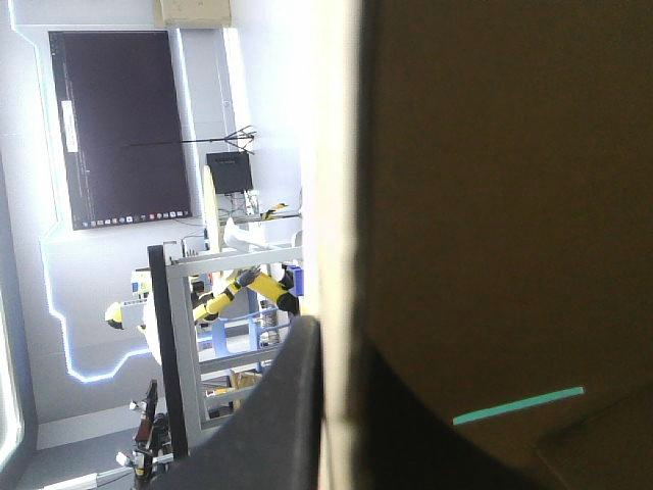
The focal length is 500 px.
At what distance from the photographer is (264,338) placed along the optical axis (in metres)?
4.067

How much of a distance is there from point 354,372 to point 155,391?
7.950ft

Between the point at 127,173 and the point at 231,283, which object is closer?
the point at 231,283

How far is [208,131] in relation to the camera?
513.6cm

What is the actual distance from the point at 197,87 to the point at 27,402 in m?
3.362

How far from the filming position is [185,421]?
5.491ft

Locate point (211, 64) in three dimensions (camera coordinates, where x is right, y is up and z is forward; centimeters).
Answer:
(-113.2, 158.1, 516.8)

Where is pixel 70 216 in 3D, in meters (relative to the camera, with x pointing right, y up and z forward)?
(-2.415, 0.027, 4.881)

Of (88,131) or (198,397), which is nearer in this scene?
(198,397)

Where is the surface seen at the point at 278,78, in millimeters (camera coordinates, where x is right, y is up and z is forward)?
(-336, 1064, 3794)

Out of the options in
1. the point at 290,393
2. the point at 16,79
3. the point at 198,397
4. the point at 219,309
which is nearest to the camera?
the point at 290,393

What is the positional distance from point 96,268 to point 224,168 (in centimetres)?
157.1

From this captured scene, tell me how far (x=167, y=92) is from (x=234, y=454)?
5473 mm

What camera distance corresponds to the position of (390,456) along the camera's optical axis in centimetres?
6.5

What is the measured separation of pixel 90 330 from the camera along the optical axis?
192.86 inches

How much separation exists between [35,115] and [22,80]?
1.159ft

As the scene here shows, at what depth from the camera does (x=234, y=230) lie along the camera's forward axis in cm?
223.9

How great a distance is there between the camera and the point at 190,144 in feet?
16.840

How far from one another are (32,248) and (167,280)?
3.887 meters

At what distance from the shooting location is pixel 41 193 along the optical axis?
4840mm

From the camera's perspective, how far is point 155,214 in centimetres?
505.2

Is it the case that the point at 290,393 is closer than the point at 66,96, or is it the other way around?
the point at 290,393

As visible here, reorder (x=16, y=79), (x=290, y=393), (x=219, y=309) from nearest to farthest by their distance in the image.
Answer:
(x=290, y=393) → (x=219, y=309) → (x=16, y=79)
